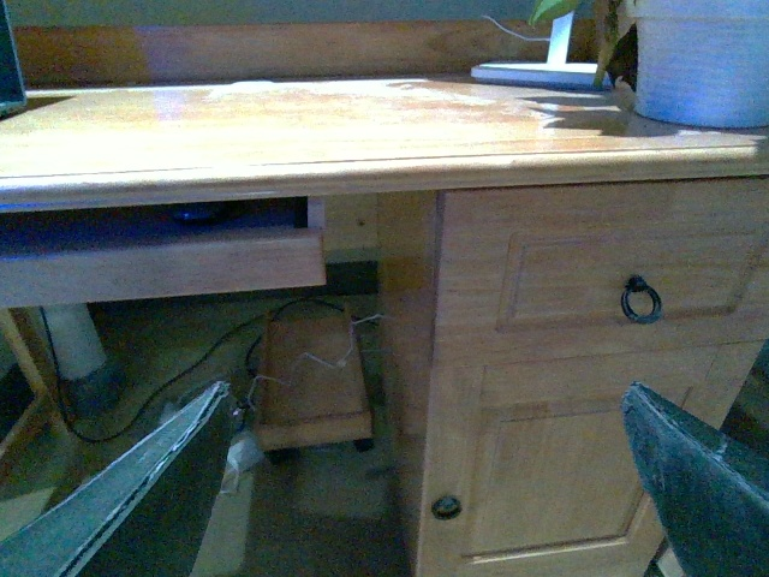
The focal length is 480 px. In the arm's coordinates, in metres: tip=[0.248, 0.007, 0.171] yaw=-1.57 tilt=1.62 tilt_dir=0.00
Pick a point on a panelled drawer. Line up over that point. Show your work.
Panelled drawer: pixel (537, 261)
Where the gripper would land: (421, 517)
Error right in the image ≈ 0.129 m
Error up in the image ≈ 0.327 m
Image right, in the arm's axes = (cos(yaw), sin(yaw)) = (cos(-1.57), sin(-1.57)) = (0.001, -1.000)
Image up, in the arm's axes = (-sin(yaw), cos(yaw)) = (1.000, 0.001)
Move = error right × image right + error up × image up = 0.129 × (0.001, -1.000) + 0.327 × (1.000, 0.001) = (0.327, -0.129) m
Target = tip + move = (0.248, 0.007) + (0.327, -0.129) = (0.575, -0.122) m
Distance to move = √(0.327² + (-0.129)²) = 0.352 m
Lined up before the move (within 0.02 m)? 0.352 ≥ 0.02, so no
